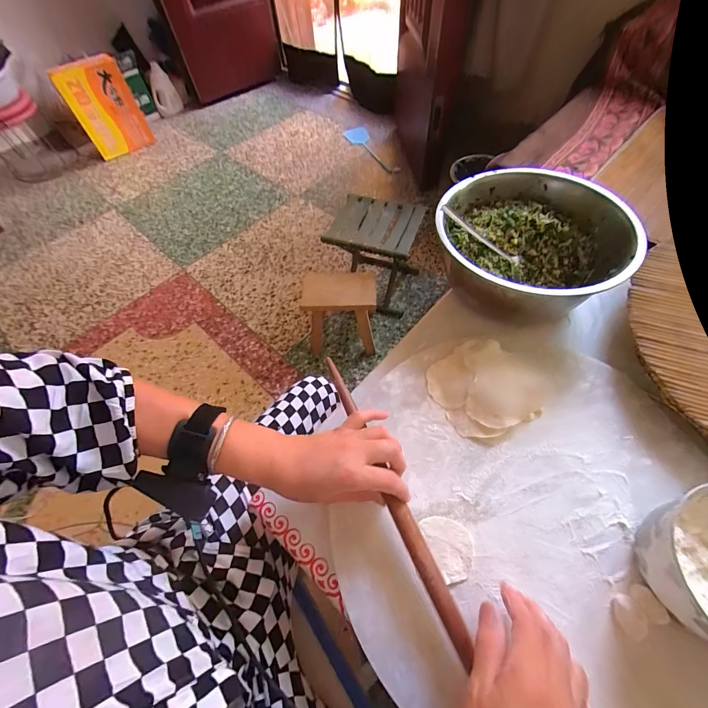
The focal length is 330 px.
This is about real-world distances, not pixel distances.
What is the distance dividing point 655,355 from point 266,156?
206.4 centimetres

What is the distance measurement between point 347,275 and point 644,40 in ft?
4.010

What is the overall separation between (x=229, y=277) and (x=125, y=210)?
0.801m

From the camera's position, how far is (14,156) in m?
1.875

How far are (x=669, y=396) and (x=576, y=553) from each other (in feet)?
0.700

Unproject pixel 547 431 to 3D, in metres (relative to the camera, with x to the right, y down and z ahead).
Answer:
(0.236, 0.095, 0.399)

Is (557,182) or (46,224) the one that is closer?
(557,182)

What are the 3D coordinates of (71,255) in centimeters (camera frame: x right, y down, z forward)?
(-134.5, -46.8, 155.3)

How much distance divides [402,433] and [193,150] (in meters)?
2.298

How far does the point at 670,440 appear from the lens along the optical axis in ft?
1.287

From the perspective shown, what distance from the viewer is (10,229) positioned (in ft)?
5.443

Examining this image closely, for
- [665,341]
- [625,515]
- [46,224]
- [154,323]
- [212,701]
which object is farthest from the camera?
[46,224]

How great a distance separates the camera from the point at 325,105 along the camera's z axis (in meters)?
2.169

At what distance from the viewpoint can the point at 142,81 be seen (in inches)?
77.91

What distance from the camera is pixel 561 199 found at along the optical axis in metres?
0.528

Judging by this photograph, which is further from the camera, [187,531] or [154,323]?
[154,323]

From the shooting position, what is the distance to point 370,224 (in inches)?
43.07

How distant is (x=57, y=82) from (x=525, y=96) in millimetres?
2271

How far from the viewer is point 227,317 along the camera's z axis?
4.333 feet

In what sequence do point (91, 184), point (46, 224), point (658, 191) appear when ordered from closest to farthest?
point (658, 191) < point (46, 224) < point (91, 184)

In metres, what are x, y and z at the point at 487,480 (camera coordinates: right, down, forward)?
(0.154, 0.147, 0.378)

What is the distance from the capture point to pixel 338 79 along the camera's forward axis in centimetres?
224.1

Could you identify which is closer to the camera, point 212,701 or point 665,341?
point 212,701
